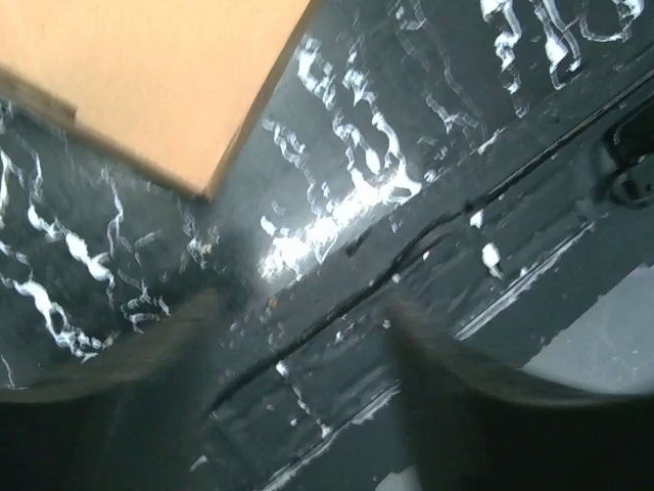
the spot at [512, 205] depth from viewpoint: 33 cm
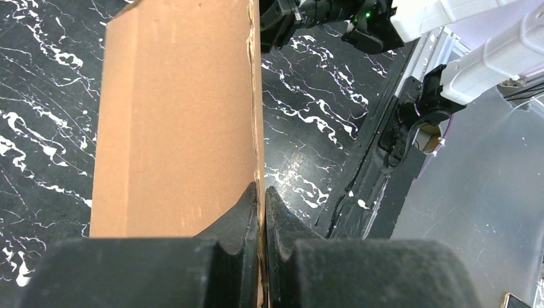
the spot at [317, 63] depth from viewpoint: 59 cm
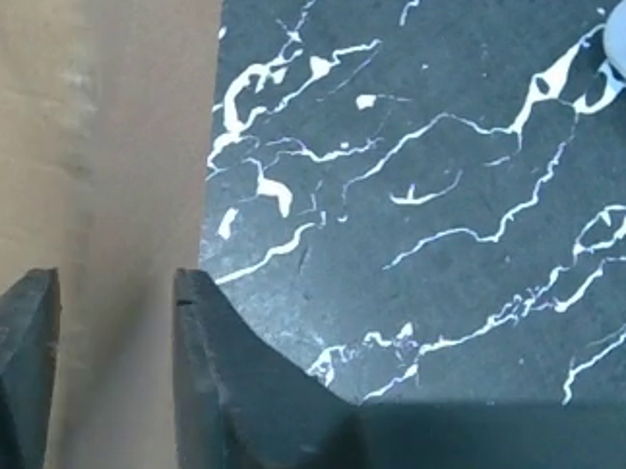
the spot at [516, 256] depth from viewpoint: 32 cm
